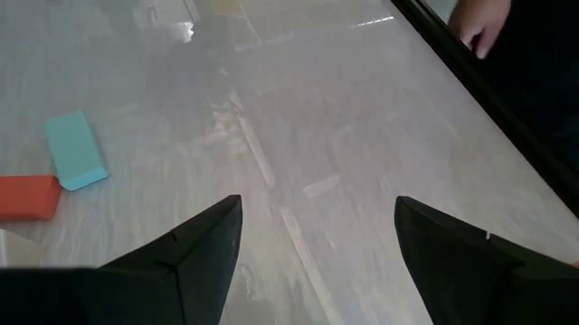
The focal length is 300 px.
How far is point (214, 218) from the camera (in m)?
0.08
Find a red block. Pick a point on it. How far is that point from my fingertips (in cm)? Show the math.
Where the fingertips would meet: at (316, 211), depth ~ 10.9 cm
Red block: at (29, 192), depth ~ 20.8 cm
Ahead = object depth - fingertip depth = 20.8 - 10.9 = 9.9 cm
Right of the fingertips ~ -19.6 cm
Down from the fingertips ~ 0.4 cm
Straight-line distance = sqrt(ahead**2 + right**2 + down**2) = sqrt(9.9**2 + (-19.6)**2 + 0.4**2) = 22.0 cm
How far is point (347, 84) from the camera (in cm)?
31.4
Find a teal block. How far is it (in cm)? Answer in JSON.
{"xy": [81, 170], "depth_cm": 22.1}
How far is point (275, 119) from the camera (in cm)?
28.1
